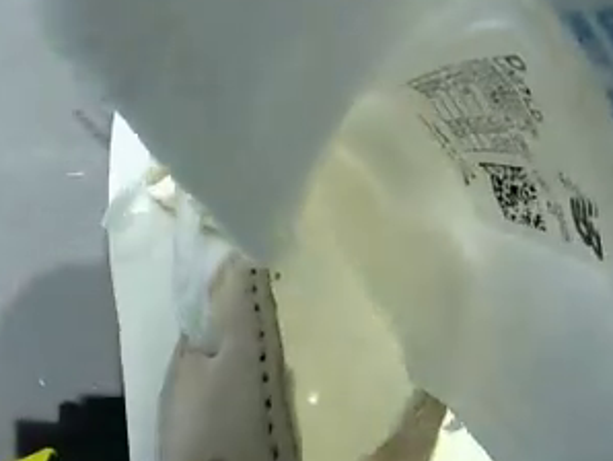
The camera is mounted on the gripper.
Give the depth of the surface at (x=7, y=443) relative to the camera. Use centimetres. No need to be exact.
11 cm
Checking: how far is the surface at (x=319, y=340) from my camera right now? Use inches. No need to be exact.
6 in
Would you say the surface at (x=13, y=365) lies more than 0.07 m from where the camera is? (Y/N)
Y
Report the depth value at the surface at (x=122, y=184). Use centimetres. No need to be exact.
14 cm
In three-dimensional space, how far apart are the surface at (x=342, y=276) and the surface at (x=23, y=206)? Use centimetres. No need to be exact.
12 cm
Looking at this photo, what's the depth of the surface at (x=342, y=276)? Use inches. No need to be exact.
6 in
